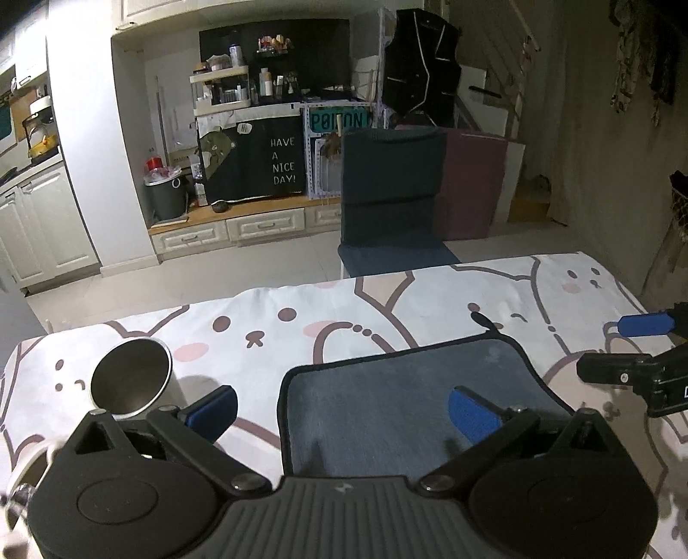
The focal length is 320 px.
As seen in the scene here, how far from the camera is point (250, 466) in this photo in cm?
27.0

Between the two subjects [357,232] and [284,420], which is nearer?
[284,420]

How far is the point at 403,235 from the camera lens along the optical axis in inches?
46.13

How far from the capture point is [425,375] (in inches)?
13.46

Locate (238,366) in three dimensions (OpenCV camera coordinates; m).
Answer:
(-0.120, 0.060, 0.356)

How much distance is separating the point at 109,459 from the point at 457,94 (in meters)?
2.147

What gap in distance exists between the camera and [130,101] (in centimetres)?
124.7

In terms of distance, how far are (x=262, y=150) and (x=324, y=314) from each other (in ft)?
5.308

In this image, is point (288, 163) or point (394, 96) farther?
point (288, 163)

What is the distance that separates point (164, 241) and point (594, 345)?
2.097 metres

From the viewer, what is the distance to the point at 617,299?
17.97 inches

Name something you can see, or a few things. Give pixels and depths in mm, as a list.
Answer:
- steel cup [128,380]: 244 mm
- bunny-print table cover [344,318]: 418 mm
- folded grey-blue towel [400,387]: 331 mm
- dark chair [391,201]: 1050 mm

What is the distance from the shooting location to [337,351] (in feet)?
1.234

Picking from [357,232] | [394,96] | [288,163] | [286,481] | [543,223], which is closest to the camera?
[286,481]

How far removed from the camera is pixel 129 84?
117.9 cm

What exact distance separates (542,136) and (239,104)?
2592 millimetres

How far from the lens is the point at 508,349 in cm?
36.5

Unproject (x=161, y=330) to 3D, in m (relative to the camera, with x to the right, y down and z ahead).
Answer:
(-0.251, 0.022, 0.395)
